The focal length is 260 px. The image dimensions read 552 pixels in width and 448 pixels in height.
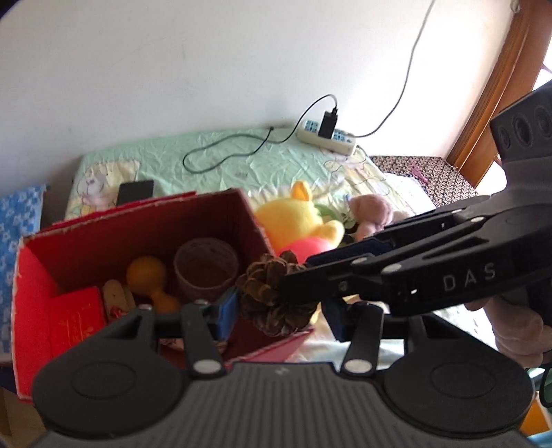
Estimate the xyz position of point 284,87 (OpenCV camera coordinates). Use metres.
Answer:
(0.000, -0.387, 0.625)

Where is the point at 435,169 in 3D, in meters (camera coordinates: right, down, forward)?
(0.762, -0.299, 1.106)

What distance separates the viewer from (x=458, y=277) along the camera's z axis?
0.240ft

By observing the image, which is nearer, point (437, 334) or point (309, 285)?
point (437, 334)

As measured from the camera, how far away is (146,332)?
0.072m

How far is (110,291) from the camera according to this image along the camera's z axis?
272 millimetres

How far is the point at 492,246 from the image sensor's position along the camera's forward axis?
0.065 m

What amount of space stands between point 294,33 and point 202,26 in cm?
23.0

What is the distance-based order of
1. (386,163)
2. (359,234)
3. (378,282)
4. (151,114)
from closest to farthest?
(378,282)
(359,234)
(151,114)
(386,163)

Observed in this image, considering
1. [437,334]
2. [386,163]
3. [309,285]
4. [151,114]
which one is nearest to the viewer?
[437,334]

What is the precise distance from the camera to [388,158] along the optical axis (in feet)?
3.381

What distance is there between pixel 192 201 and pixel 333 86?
615 millimetres

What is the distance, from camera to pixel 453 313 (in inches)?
15.76

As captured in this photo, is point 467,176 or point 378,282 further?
point 467,176

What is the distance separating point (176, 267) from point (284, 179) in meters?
0.335

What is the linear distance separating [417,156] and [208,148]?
104.5 centimetres

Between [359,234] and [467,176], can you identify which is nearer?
[359,234]

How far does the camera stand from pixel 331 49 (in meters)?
0.574

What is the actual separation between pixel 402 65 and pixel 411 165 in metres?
0.487

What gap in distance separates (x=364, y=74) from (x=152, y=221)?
2.452 feet

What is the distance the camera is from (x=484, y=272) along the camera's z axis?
68 millimetres

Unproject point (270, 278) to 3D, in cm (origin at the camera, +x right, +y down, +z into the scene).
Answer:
(-0.8, 2.9, 15.0)

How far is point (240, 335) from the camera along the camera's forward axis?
12.07 inches
